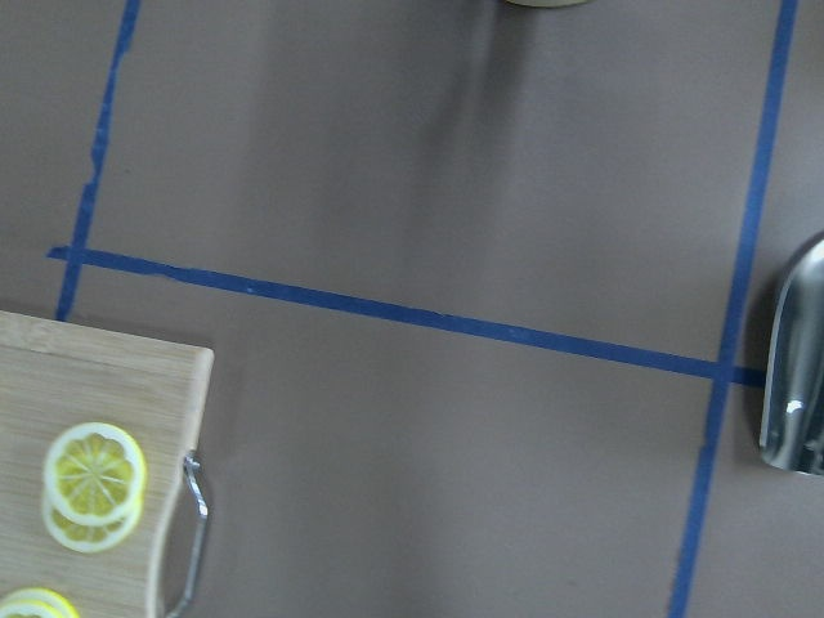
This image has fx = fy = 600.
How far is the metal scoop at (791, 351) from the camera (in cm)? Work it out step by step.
Physical span ≈ 11.9 cm
Endpoints: (791, 262), (791, 470)
Span in pixels = 470 - 262 = 208 px
Distance from the camera = focal length × physical span / span in pixels = 600 × 11.9 / 208 = 34.3 cm
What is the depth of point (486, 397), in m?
0.359
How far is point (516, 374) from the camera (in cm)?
35.9
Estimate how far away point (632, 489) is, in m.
0.353
